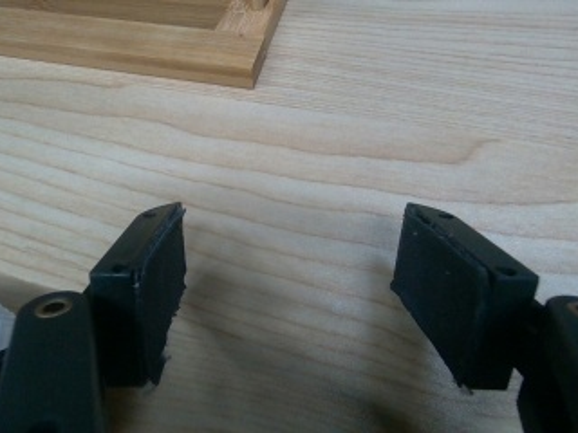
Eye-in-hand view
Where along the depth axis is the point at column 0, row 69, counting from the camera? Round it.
around 16 centimetres
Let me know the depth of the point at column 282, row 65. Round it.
around 16 centimetres
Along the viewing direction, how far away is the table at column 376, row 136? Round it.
around 14 centimetres
